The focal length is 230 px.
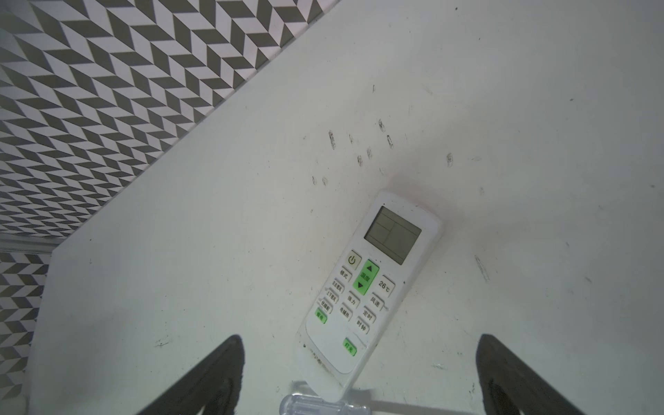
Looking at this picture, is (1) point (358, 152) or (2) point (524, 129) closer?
(2) point (524, 129)

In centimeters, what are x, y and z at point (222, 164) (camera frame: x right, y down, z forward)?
(-17.5, -6.6, 31.2)

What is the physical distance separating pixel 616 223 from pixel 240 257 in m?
0.295

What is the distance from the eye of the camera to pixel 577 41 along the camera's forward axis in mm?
144

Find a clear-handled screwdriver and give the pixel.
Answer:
(315,405)

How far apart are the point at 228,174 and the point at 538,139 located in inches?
12.55

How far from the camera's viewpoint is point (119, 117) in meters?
0.341

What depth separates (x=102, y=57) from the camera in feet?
0.908

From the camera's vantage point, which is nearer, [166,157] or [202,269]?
[202,269]

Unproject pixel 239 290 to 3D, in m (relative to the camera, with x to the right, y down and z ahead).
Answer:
(-0.120, 0.074, 0.245)

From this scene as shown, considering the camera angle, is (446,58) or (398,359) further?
(446,58)

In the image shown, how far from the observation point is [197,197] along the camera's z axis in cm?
32.8

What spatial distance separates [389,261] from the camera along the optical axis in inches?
6.47

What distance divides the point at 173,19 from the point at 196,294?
0.300 meters

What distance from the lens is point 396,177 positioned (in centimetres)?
18.4

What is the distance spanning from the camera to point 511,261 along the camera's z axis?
5.39 inches

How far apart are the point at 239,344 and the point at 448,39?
23.9 cm

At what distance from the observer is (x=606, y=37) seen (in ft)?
0.450
